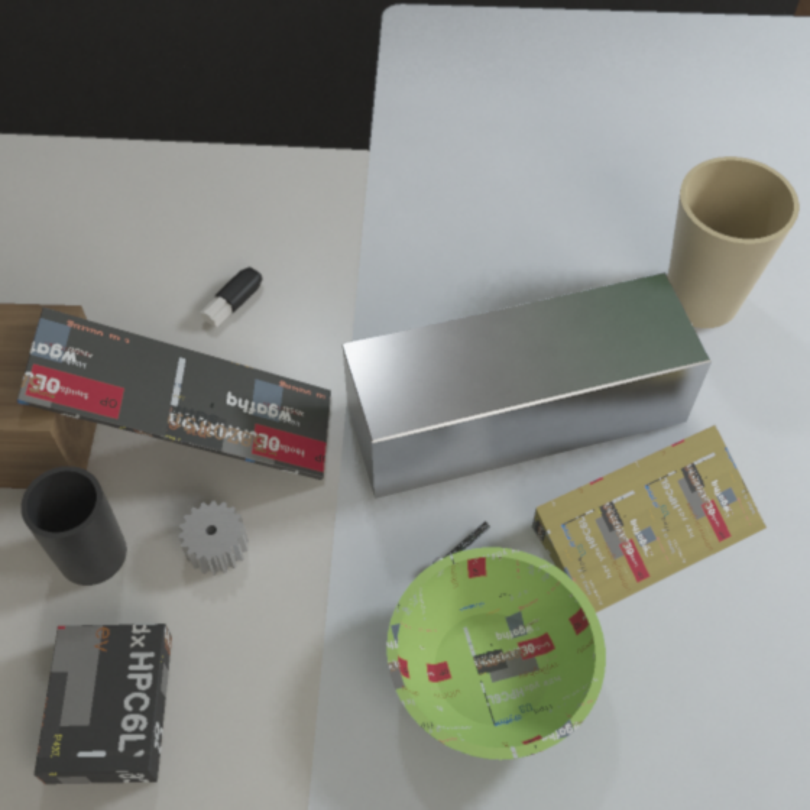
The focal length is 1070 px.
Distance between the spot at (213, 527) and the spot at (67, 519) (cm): 8
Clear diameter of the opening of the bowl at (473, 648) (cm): 10
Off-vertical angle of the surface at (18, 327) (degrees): 90
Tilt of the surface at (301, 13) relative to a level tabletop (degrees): 90
